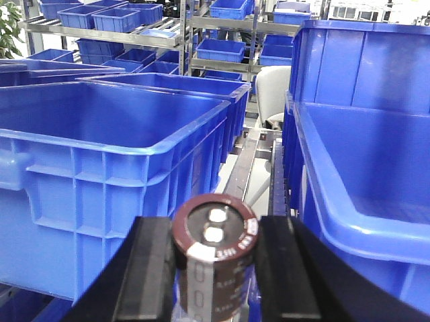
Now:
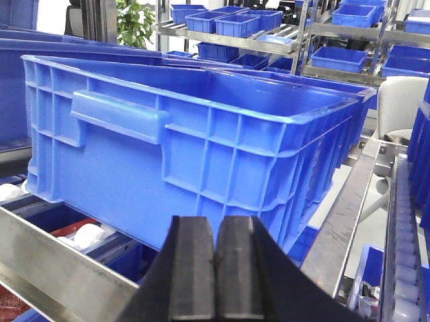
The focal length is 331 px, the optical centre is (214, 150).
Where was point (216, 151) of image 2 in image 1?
[86, 187]
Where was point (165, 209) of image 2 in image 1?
[44, 251]
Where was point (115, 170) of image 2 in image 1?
out of view
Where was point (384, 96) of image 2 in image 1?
[261, 86]
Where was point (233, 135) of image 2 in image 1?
[101, 170]
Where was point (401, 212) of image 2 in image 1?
[277, 195]
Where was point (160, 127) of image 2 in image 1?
[21, 171]
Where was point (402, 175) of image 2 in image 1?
[278, 159]
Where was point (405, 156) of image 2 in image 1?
[280, 140]
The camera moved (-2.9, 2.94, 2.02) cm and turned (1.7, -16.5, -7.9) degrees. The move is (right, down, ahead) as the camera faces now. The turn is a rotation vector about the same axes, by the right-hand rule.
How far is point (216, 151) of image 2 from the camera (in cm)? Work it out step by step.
In image 1: (86, 187)
Lens distortion: small
Corrected for the turn = (86, 187) rotated by (-1.7, 16.5, 7.9) degrees = (182, 184)
Shift in x = 182 − 216 = -34 px
Pixels from centre = 182 − 214 = -32 px
Depth = (focal length × move right − pixels from centre × move ahead) / shift = (331 × (-2.9) − (-32) × 2.02) / (-34) = (-959.9 − (-64.64)) / (-34) = -895.26 / (-34) = 26.3 cm
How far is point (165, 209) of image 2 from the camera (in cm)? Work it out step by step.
In image 1: (44, 251)
Lens distortion: small
Corrected for the turn = (44, 251) rotated by (-1.7, 16.5, 7.9) degrees = (139, 235)
Shift in x = 139 − 165 = -26 px
Pixels from centre = 139 − 214 = -75 px
Depth = (focal length × move right − pixels from centre × move ahead) / shift = (331 × (-2.9) − (-75) × 2.02) / (-26) = (-959.9 − (-151.5)) / (-26) = -808.4 / (-26) = 31.1 cm
